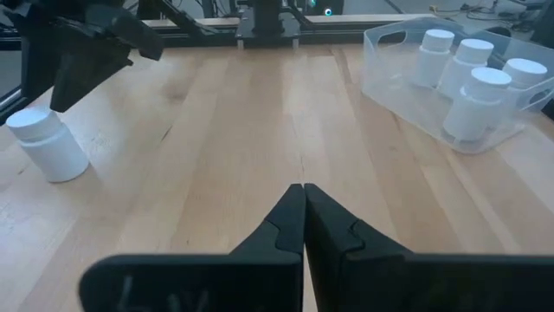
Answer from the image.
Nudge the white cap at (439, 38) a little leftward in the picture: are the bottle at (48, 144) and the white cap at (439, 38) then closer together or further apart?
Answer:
Closer together
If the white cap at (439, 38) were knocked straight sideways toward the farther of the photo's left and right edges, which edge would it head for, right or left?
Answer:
Left
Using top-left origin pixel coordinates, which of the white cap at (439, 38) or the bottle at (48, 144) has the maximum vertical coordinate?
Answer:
The bottle
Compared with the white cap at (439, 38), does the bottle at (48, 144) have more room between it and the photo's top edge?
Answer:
Yes
